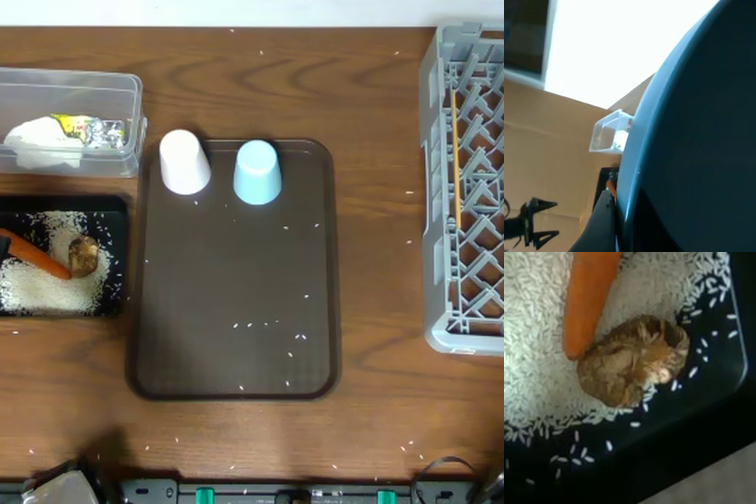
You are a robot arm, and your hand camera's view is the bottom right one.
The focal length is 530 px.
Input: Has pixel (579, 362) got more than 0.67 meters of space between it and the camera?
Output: No
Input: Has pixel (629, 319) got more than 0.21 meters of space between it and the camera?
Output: Yes
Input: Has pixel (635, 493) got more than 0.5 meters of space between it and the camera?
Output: No
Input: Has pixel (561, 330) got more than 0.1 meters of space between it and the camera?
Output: Yes
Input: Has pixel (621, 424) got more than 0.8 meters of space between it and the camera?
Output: No
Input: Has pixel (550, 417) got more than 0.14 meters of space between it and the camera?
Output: Yes
